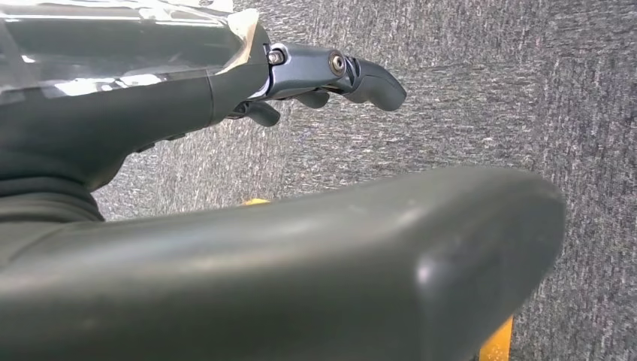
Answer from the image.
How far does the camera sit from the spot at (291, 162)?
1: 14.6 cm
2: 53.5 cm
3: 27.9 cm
2: 53.5 cm

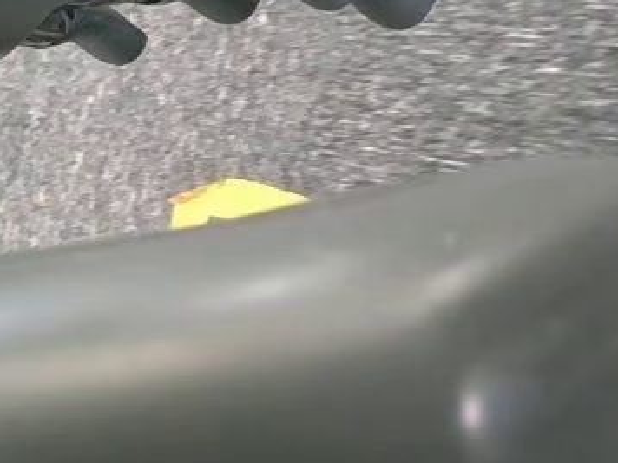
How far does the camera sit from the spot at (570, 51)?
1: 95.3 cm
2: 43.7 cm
2: 43.7 cm

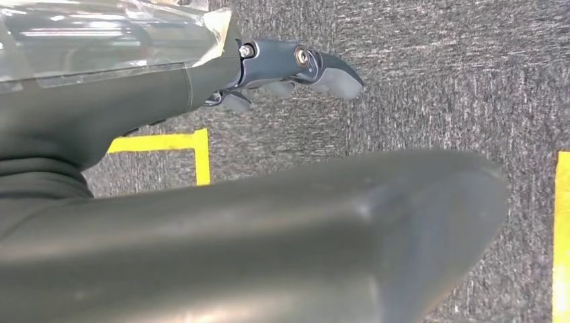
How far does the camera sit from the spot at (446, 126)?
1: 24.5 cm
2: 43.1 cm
2: 43.1 cm

